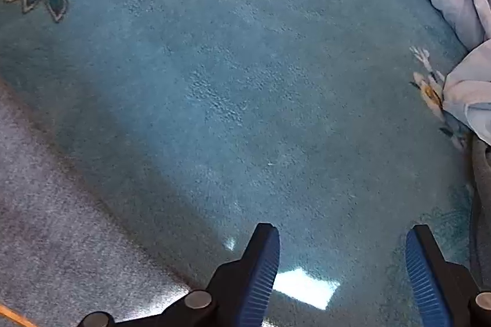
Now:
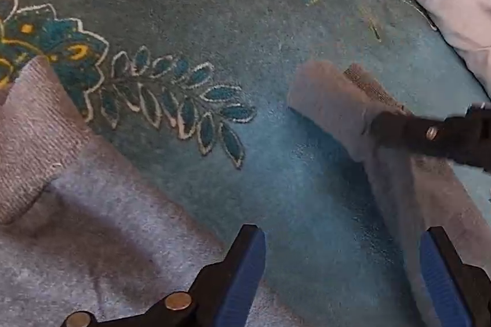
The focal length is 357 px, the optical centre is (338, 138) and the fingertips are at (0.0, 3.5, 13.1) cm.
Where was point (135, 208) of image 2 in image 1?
out of view
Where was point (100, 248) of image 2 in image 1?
out of view
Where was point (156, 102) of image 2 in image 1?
out of view
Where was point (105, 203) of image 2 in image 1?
out of view
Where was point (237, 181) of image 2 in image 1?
[52, 34]
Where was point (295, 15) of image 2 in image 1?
out of view
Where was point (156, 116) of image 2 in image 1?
out of view
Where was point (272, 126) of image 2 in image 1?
out of view
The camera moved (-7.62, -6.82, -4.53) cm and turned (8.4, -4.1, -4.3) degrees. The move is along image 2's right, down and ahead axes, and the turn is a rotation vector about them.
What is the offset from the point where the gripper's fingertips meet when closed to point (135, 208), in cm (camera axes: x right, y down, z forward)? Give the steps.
Match in image 1: out of view, so can't triangulate
Depth: about 12.4 cm
Right of the camera: about -8.1 cm
Down from the camera: about 2.8 cm
From the fingertips = (right, down, depth) - fingertips = (-8.1, 2.8, 12.4) - (0.0, 3.5, 13.1) = (-8.1, -0.7, -0.7) cm
Between the fingers? no
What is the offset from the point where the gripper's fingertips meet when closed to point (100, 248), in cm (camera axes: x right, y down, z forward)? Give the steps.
Match in image 1: out of view, so can't triangulate
Depth: about 11.2 cm
Right of the camera: about -9.3 cm
Down from the camera: about 4.3 cm
From the fingertips = (right, down, depth) - fingertips = (-9.3, 4.3, 11.2) - (0.0, 3.5, 13.1) = (-9.3, 0.8, -1.9) cm
Between the fingers? no
